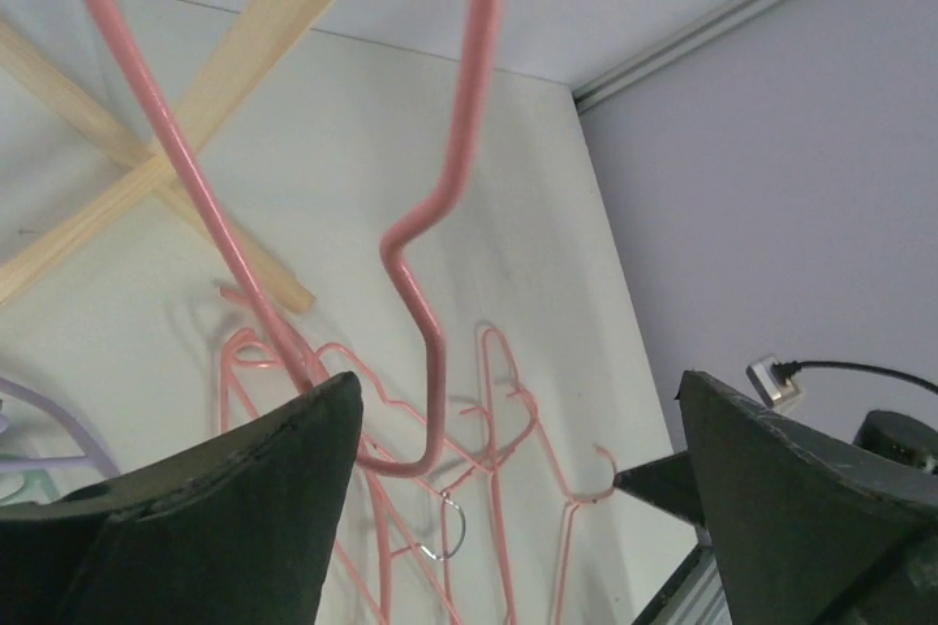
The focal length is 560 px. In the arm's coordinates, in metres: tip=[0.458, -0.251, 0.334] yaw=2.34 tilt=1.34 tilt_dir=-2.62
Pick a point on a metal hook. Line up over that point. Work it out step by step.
Metal hook: pixel (433, 556)
Spot straight below the gripper: (164, 462)
Offset right in the picture ≈ 0.220 m
Offset up in the picture ≈ -0.064 m
Picture right, in the arm's axes = (cos(yaw), sin(yaw)) = (cos(2.34), sin(2.34)) = (-0.696, 0.718)
Picture up, in the arm's axes = (-sin(yaw), cos(yaw)) = (-0.718, -0.696)
Move = offset right · picture right + offset up · picture up = 0.220 · (-0.696, 0.718) + (-0.064) · (-0.718, -0.696) = (-0.107, 0.203) m
Goal = tip + move = (0.458, -0.251) + (-0.107, 0.203) = (0.351, -0.048) m
Distance to move = √((-0.107)² + 0.203²) = 0.229 m
Lined up to begin with (within 0.02 m)? 0.229 ≥ 0.02, so no
